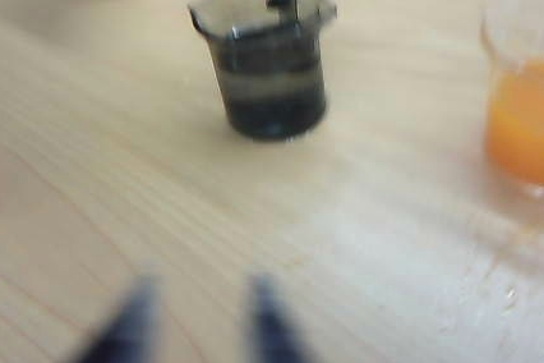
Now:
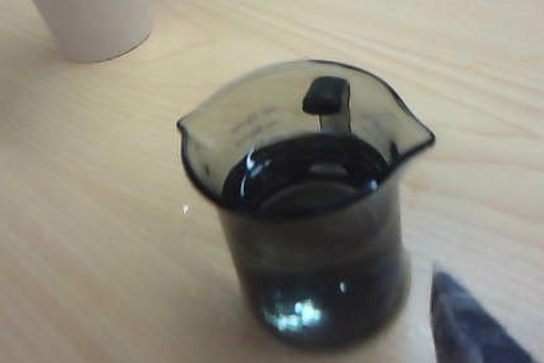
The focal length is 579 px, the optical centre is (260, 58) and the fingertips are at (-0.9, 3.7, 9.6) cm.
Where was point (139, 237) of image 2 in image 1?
[158, 94]
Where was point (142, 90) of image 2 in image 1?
[153, 11]
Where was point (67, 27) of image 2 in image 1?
out of view
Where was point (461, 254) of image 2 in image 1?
[363, 97]
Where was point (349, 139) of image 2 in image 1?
[296, 23]
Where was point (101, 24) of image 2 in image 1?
out of view
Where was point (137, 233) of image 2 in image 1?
[156, 92]
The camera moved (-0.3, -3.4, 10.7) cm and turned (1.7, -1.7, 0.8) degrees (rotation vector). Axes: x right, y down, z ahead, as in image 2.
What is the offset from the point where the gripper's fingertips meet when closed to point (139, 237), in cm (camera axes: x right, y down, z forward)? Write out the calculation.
Same point in image 1: (158, 94)
Lens distortion: small
With the camera's turn undone = (158, 94) rotated by (-1.7, 1.7, -0.8) degrees = (176, 112)
Shift in y = 112 − 237 = -125 px
Pixels from centre = 112 − 58 = 54 px
Depth = (focal length × move down − pixels from centre × move ahead) ÷ shift = (579 × (-3.4) − 54 × 10.7) ÷ (-125) = (-1968.6 − 577.8) ÷ (-125) = -2546.4 ÷ (-125) = 20.4 cm
Right of the camera = (x − centre x) × depth ÷ focal length = (139 − 260) × 20.4 ÷ 579 = -4.3 cm
Down from the camera = (y − centre y) × depth ÷ focal length = (237 − 58) × 20.4 ÷ 579 = 6.3 cm
Offset = (right, down, depth) − fingertips = (-4.3, 6.3, 20.4) − (-0.9, 3.7, 9.6) = (-3.4, 2.6, 10.8) cm
If I closed now, would that point be between the fingertips? no
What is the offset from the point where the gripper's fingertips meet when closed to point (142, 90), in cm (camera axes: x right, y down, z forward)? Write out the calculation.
Same point in image 1: (153, 11)
Lens distortion: small
With the camera's turn undone = (153, 11) rotated by (-1.7, 1.7, -0.8) degrees = (170, 30)
Shift in y = 30 − 90 = -60 px
Pixels from centre = 30 − 58 = -28 px
Depth = (focal length × move down − pixels from centre × move ahead) ÷ shift = (579 × (-3.4) − (-28) × 10.7) ÷ (-60) = (-1968.6 − (-299.6)) ÷ (-60) = -1669 ÷ (-60) = 27.8 cm
Right of the camera = (x − centre x) × depth ÷ focal length = (142 − 260) × 27.8 ÷ 579 = -5.7 cm
Down from the camera = (y − centre y) × depth ÷ focal length = (90 − 58) × 27.8 ÷ 579 = 1.5 cm
Offset = (right, down, depth) − fingertips = (-5.7, 1.5, 27.8) − (-0.9, 3.7, 9.6) = (-4.8, -2.2, 18.2) cm
If I closed now, would that point be between the fingertips? no
